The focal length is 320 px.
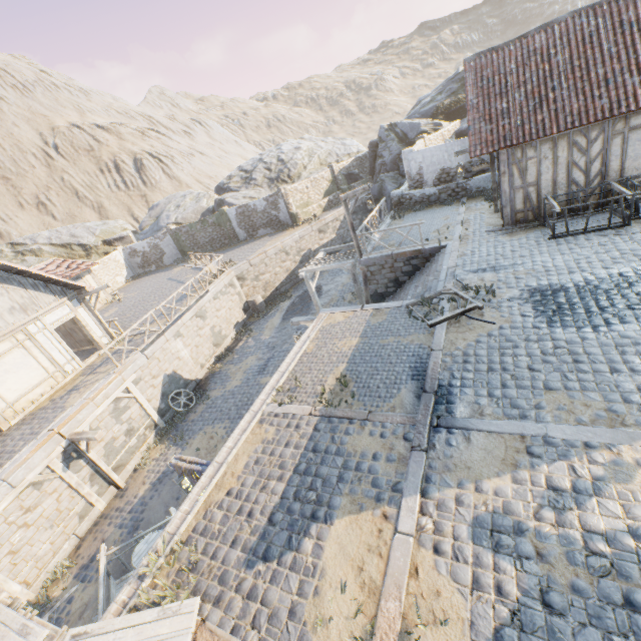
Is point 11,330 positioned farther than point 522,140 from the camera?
Yes

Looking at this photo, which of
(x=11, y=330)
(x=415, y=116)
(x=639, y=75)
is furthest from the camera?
(x=415, y=116)

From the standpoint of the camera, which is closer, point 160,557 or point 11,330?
point 160,557

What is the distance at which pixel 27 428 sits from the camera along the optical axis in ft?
39.1

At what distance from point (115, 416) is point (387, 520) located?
1212 cm

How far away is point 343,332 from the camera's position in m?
10.2

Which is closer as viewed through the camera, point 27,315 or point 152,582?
point 152,582

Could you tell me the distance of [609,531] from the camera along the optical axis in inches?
158

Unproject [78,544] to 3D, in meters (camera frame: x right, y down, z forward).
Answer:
(-8.12, 7.52, 10.77)

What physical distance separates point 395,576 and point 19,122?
87114 millimetres

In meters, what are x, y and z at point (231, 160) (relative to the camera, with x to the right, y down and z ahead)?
(-20.07, -36.17, 72.56)

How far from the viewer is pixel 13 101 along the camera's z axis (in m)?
61.2

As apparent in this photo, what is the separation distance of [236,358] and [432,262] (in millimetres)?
11416

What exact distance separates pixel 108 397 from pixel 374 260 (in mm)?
12502

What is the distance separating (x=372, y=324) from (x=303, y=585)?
6.84 meters

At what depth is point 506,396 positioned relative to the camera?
6164 mm

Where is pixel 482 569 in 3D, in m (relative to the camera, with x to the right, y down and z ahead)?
(2.07, 3.19, 4.11)

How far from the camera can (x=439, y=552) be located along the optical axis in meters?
4.41

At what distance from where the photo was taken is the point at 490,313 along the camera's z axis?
8.45 meters

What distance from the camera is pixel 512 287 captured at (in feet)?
29.9

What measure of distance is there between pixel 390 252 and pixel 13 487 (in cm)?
1558

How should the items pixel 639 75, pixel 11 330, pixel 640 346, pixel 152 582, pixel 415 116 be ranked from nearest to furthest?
pixel 152 582 → pixel 640 346 → pixel 639 75 → pixel 11 330 → pixel 415 116

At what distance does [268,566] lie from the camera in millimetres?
5000
